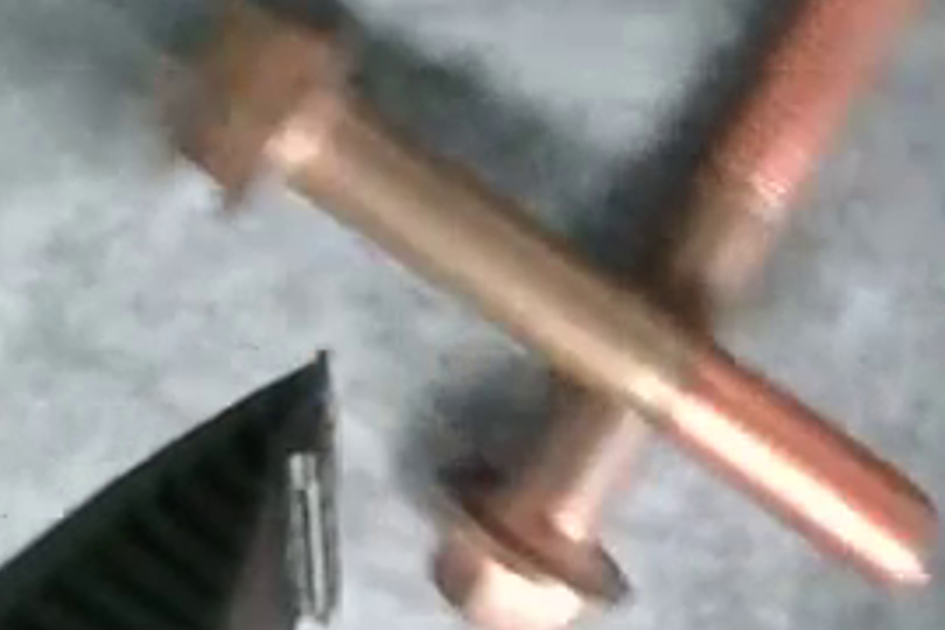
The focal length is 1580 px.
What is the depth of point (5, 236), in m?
0.141
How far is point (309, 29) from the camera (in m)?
0.140
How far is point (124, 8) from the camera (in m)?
0.137
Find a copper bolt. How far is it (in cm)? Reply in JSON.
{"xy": [264, 103], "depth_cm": 12.8}
